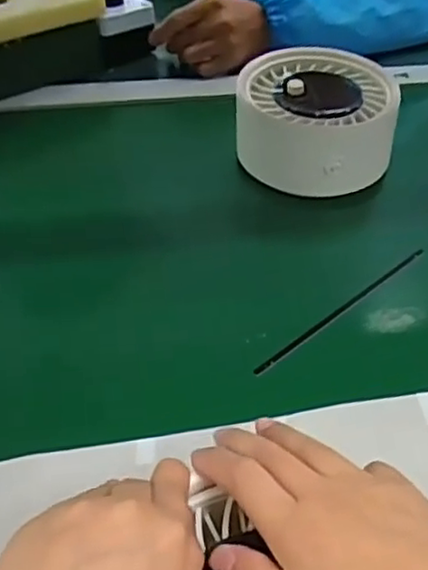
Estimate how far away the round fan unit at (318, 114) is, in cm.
59.1
